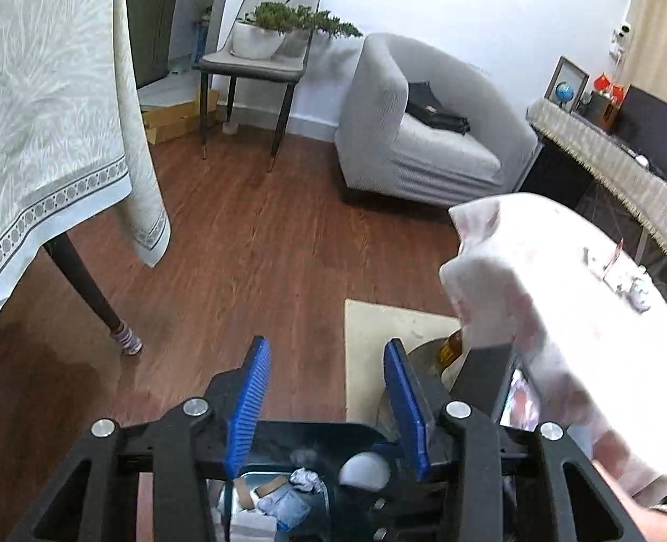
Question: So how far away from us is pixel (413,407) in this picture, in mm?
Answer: The camera is 84 millimeters from pixel (413,407).

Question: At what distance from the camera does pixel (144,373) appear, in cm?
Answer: Estimated at 59.7 centimeters.

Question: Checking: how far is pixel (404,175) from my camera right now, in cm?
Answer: Somewhere near 110.8 centimeters.

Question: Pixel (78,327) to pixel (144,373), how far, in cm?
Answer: 22.3 centimeters or so.

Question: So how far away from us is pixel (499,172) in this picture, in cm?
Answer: The camera is 114.3 centimeters from pixel (499,172).

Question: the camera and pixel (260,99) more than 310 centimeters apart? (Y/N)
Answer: N

